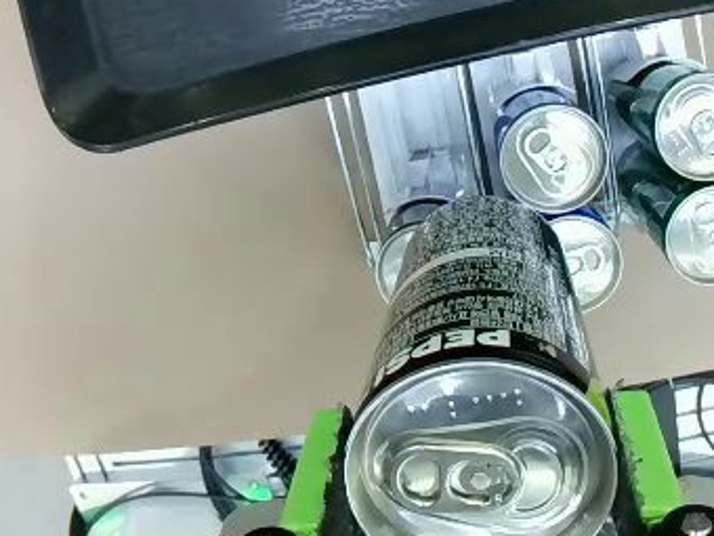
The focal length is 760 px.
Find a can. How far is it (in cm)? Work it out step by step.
Pixel: (553, 146)
Endpoints: (498, 150), (607, 150)
Size in pixels = 607 - 498 = 109 px
Actual size ≈ 5.2 cm
Distance = focal length × actual size / size in pixels = 760 × 5.2 / 109 = 36.3 cm
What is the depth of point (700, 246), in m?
0.36
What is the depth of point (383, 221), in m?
0.51
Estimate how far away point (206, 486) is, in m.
0.74
